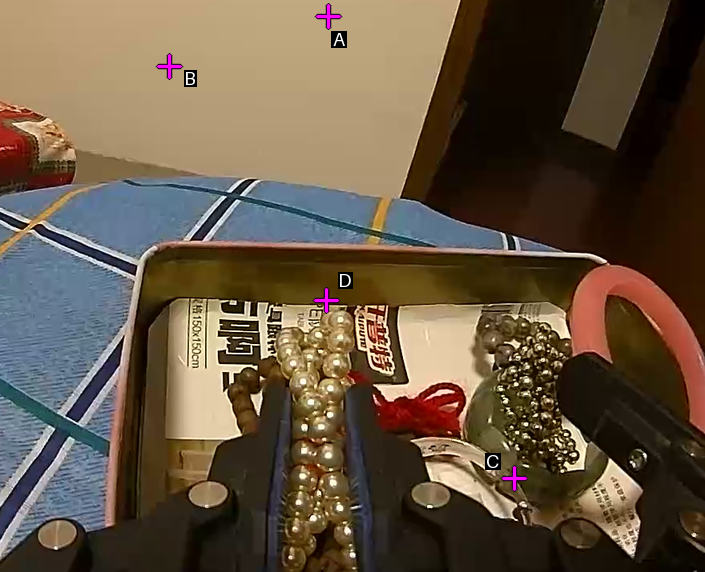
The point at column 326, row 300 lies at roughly 19.7 centimeters from the camera.
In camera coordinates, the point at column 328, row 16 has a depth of 102.2 centimeters.
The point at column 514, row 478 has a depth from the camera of 15.1 centimeters.
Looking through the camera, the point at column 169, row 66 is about 109.4 centimeters away.
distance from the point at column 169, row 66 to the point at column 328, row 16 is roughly 41.8 centimeters
